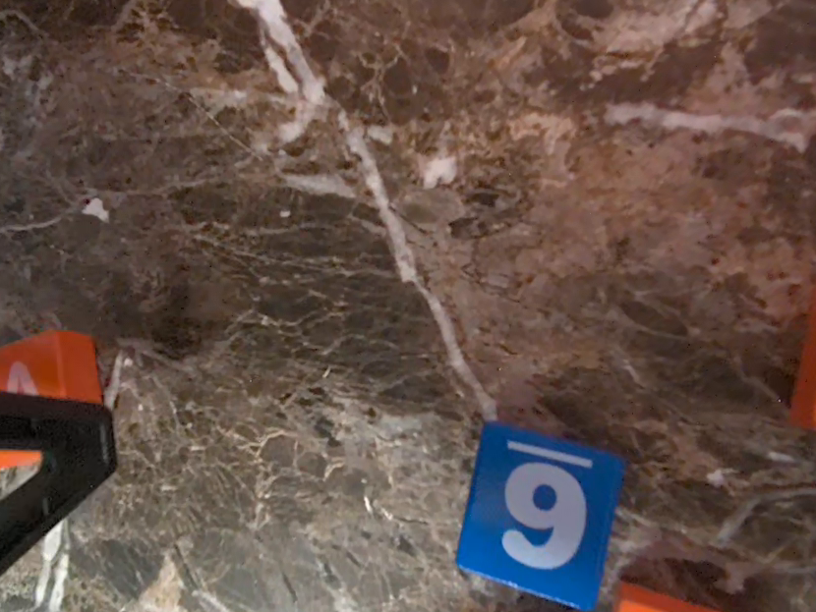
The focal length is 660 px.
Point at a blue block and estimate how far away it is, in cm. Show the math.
Location: (547, 486)
Opposite edges: (468, 501), (610, 531)
Apparent span = √((610 − 468)² + (531 − 501)²) = 145 px
Actual span ≈ 2.9 cm
Distance from the camera = focal length × actual span / apparent span = 660 × 2.9 / 145 = 13.2 cm
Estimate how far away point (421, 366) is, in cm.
16.3
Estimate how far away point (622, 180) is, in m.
0.153
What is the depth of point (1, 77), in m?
0.207
